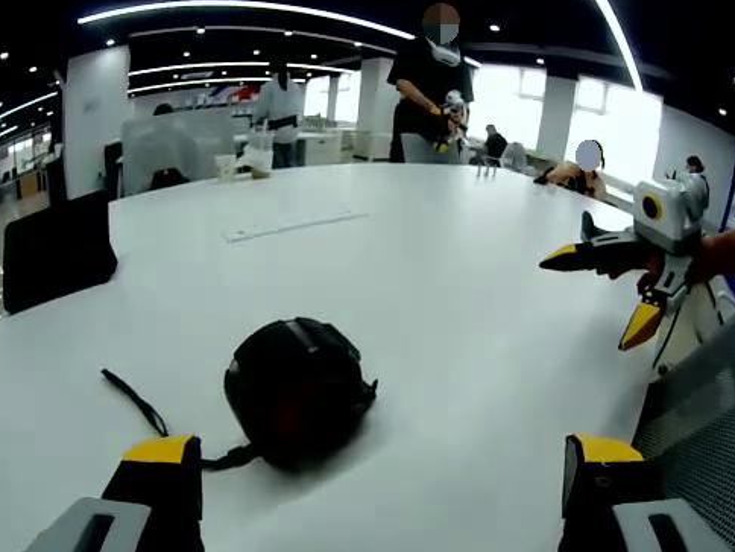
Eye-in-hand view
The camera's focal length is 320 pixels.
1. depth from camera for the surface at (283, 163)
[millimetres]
approx. 2817 mm
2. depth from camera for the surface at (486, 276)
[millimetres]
approx. 458 mm
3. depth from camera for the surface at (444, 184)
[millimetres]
approx. 1077 mm
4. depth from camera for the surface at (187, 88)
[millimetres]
approx. 5142 mm
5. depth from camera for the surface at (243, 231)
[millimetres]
approx. 547 mm
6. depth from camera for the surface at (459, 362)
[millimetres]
approx. 288 mm
